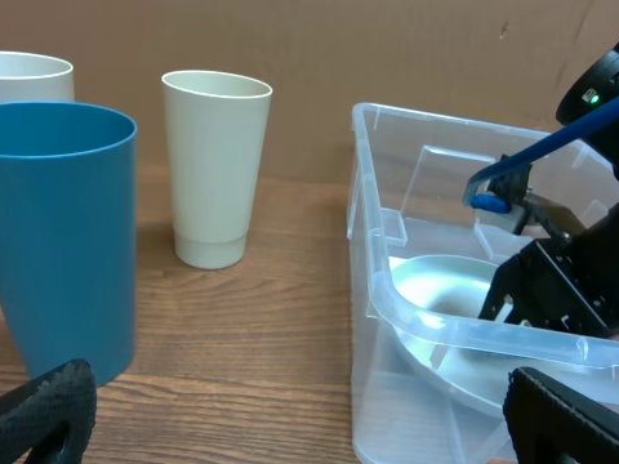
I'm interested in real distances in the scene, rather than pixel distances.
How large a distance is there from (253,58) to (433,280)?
0.35m

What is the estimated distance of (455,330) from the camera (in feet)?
0.53

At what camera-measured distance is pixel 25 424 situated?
7.1 centimetres

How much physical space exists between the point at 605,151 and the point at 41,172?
28.8 cm

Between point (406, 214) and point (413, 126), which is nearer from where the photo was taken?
point (413, 126)

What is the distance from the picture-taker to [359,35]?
52.1 cm

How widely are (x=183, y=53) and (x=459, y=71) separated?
357mm

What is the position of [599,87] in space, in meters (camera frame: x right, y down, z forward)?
(0.164, -0.082, 0.237)

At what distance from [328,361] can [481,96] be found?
43.6 centimetres

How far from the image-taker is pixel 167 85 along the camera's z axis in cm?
31.2

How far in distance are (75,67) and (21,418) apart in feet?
1.88

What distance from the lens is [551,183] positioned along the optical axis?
50.5 centimetres

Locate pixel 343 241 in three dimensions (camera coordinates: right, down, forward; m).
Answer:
(0.039, 0.011, 0.481)

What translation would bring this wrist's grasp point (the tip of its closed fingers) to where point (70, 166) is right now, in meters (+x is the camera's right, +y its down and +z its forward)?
(-0.105, -0.063, 0.090)

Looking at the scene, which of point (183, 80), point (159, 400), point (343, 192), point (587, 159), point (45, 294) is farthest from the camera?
point (343, 192)

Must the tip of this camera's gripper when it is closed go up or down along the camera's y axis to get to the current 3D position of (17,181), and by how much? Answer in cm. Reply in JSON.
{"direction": "up", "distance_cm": 5.6}

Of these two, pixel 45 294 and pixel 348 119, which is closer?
pixel 45 294

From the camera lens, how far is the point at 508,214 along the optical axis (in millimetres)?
301

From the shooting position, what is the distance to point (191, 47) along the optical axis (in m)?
0.52

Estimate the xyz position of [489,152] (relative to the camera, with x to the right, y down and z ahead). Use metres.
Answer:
(0.210, -0.092, 0.489)

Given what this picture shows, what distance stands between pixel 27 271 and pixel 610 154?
317 millimetres

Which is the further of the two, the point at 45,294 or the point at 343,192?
the point at 343,192

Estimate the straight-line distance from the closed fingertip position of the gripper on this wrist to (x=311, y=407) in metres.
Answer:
0.20

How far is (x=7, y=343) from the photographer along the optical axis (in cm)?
28.8

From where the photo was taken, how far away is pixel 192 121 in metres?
0.31

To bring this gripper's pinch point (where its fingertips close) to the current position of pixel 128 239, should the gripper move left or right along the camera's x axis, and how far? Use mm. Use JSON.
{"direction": "left", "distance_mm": 101}

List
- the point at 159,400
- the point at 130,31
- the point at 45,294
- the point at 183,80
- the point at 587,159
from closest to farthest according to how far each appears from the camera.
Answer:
the point at 45,294 → the point at 159,400 → the point at 183,80 → the point at 587,159 → the point at 130,31
